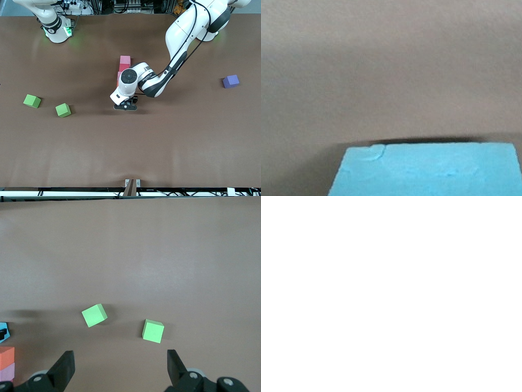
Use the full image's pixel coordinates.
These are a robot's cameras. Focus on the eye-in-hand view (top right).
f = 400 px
Operator: the depth at the spot at pixel (405,192)? Reply in plain English.
Robot: Somewhere near 4.9 inches.
Operator: how far away is the spot at pixel (299,167) from the camera in this shot
Reply in plain English.
Robot: Roughly 6.5 inches.
Operator: Depth of the spot at pixel (270,185) from the viewer? Reply in plain English.
Robot: 6.6 inches.
Operator: Would you say the spot at pixel (521,163) lies more than 3.2 inches from where the camera is? Reply YES or NO.
Robot: YES
Operator: In this picture, how far from the camera is the spot at pixel (307,132)? Reply in plain English.
Robot: 6.4 inches, roughly.
